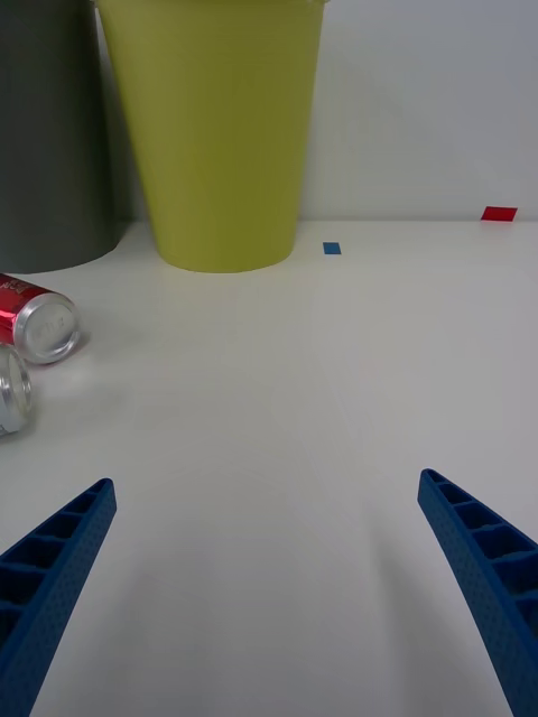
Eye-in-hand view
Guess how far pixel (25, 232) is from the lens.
42.6 cm

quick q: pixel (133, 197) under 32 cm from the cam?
no

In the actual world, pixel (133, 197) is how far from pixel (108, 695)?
53.4 cm

